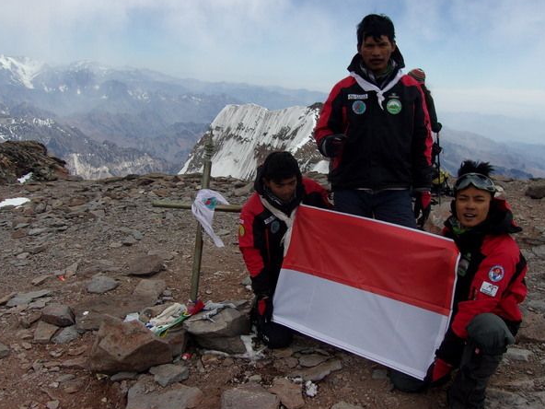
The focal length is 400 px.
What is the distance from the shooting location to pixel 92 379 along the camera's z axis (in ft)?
14.9

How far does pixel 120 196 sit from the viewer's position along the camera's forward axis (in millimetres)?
12023

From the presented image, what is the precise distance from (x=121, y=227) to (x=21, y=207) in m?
3.56

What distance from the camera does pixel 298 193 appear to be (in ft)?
15.5

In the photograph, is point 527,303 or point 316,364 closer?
point 316,364

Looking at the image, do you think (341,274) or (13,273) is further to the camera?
(13,273)

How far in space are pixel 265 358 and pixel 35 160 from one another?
1731cm

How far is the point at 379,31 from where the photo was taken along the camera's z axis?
4039mm

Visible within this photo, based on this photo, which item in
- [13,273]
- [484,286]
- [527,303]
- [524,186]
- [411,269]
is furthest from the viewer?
[524,186]

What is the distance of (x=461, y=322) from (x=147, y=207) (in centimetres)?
907

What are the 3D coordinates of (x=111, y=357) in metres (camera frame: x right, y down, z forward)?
(-1.72, 1.64, 4.36)

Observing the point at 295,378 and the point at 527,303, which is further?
the point at 527,303

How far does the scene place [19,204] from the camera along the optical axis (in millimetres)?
11365

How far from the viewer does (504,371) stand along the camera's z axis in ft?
13.1

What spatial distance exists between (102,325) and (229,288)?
2.28 m

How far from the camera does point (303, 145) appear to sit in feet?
239

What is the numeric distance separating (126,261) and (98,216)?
311 cm

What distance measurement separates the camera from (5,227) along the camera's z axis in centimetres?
977

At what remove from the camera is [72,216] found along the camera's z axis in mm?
10333

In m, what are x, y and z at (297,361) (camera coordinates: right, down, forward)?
(0.29, 1.78, 4.52)

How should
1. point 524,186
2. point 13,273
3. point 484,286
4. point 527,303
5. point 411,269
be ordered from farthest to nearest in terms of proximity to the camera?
point 524,186 → point 13,273 → point 527,303 → point 411,269 → point 484,286

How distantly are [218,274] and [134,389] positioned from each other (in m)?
2.92

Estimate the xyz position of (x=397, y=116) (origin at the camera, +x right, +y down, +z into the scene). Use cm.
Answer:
(139, -98, 430)
